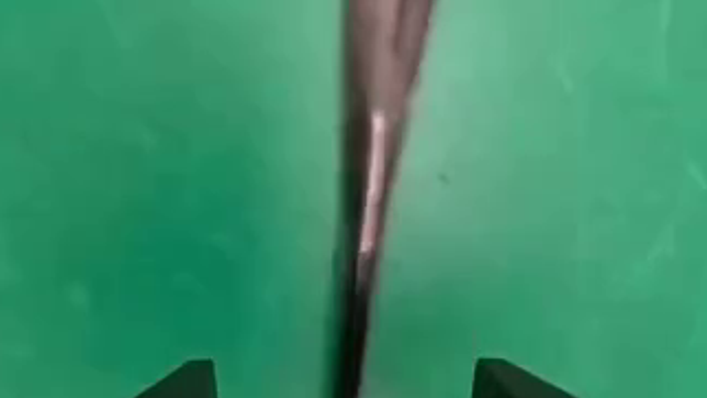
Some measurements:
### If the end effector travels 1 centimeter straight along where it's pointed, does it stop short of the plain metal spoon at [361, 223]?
yes

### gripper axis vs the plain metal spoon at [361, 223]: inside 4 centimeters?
yes

